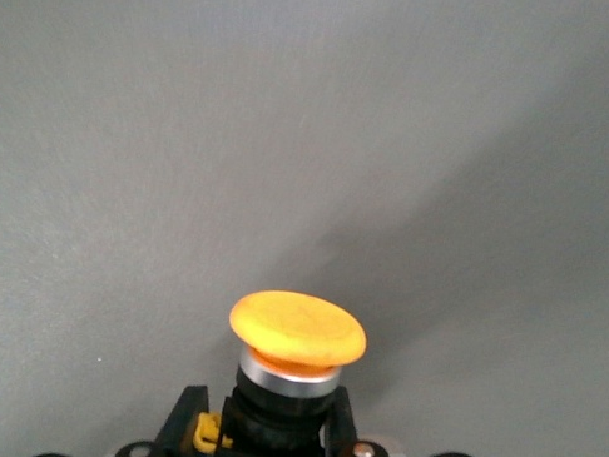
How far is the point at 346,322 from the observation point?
142mm

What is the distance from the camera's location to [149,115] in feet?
0.609

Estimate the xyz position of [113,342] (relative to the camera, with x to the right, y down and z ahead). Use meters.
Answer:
(-0.081, 0.048, 0.200)

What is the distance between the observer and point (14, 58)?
0.179m

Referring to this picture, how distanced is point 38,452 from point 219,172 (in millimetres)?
150

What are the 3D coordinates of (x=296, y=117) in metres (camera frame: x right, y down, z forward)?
(-0.003, -0.043, 0.189)

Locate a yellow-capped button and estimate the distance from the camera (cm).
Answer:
[296,328], 12.9 cm

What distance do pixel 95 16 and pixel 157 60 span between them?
2.7cm

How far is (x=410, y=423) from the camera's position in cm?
21.2

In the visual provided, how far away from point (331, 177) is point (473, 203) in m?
0.058

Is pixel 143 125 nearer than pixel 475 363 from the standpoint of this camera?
Yes

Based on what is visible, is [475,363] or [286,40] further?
[475,363]

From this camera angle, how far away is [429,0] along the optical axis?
0.603 ft

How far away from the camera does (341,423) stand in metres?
0.132

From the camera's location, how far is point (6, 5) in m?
0.176

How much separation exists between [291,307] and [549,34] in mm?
143

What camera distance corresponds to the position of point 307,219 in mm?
195
